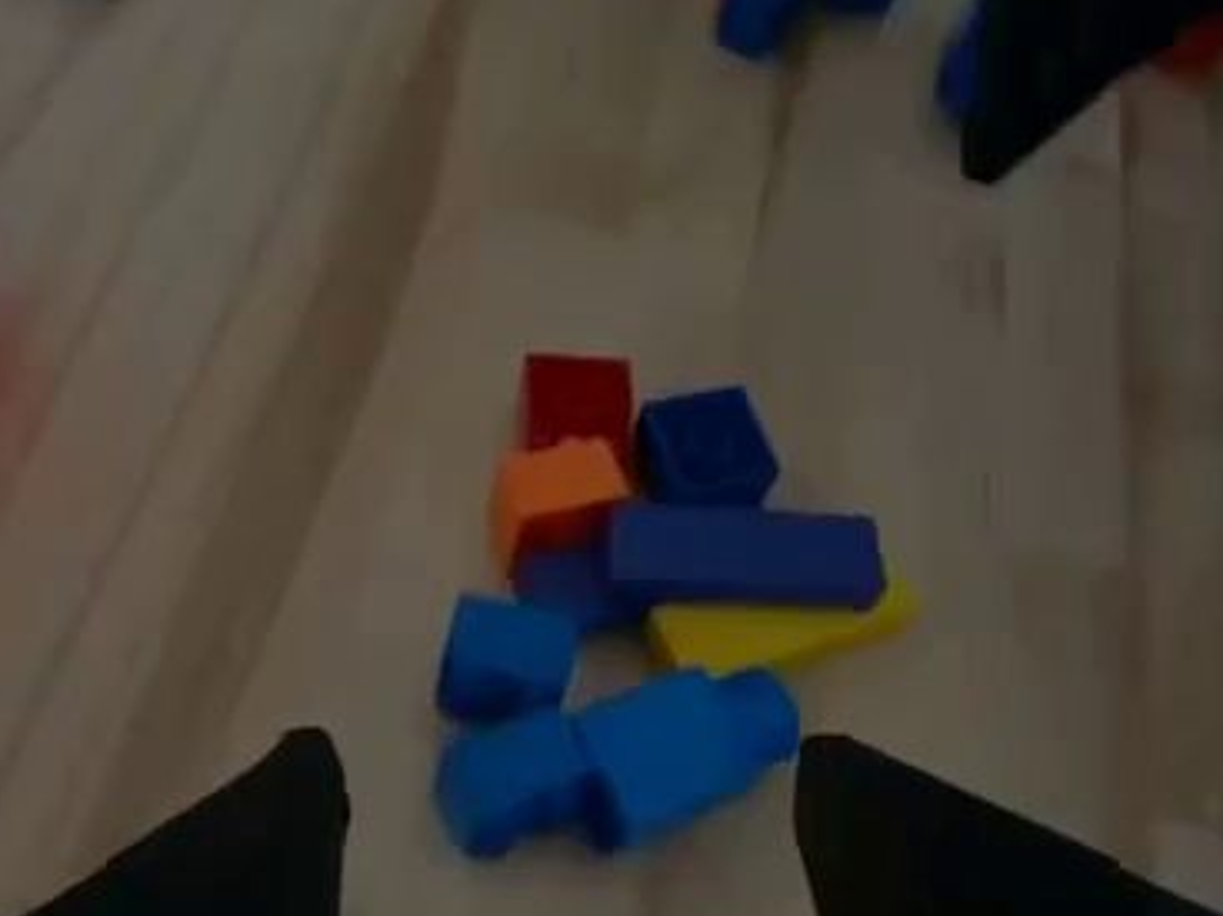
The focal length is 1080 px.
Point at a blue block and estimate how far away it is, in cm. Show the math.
Location: (704, 458)
Opposite edges: (638, 446), (771, 446)
Apparent size = 771 - 638 = 133 px
True size ≈ 3.9 cm
Distance from the camera = focal length × true size / apparent size = 1080 × 3.9 / 133 = 31.7 cm
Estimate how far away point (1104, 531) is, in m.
0.347
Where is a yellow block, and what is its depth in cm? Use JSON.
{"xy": [704, 637], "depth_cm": 29.5}
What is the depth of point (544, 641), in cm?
27.3
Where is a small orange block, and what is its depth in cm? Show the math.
Location: (558, 481)
Opposite edges: (496, 518), (620, 470)
Apparent size = √((620 - 496)² + (518 - 470)²) = 133 px
True size ≈ 3.6 cm
Distance from the camera = focal length × true size / apparent size = 1080 × 3.6 / 133 = 29.2 cm
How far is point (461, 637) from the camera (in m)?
0.272
